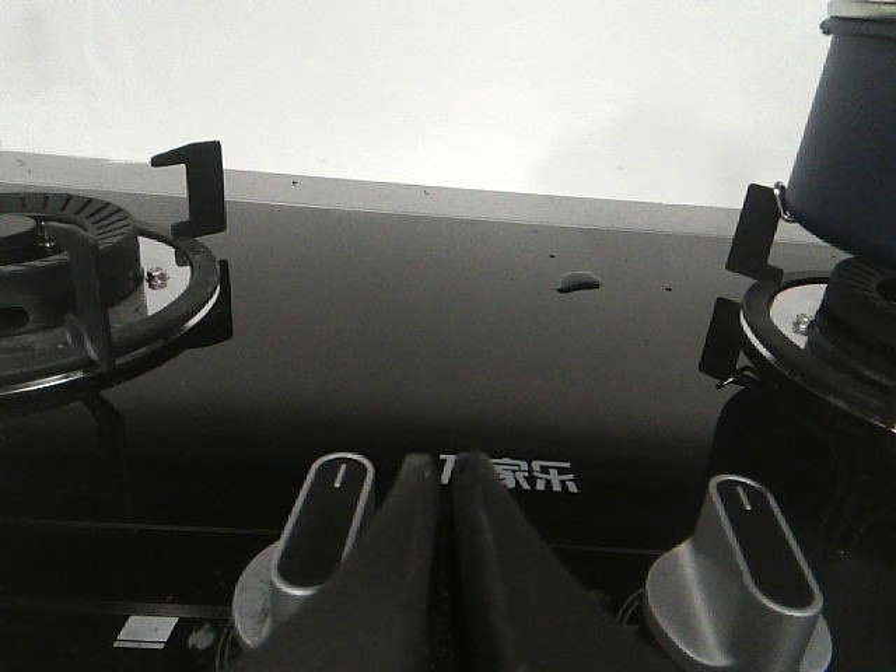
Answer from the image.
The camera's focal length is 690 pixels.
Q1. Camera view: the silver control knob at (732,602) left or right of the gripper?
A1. right

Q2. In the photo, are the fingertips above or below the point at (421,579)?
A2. above

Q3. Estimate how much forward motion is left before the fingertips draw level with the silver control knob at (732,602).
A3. 18 millimetres

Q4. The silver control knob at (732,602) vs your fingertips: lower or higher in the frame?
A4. lower

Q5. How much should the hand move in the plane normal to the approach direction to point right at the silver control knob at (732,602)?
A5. 61 millimetres to the right, 38 millimetres down

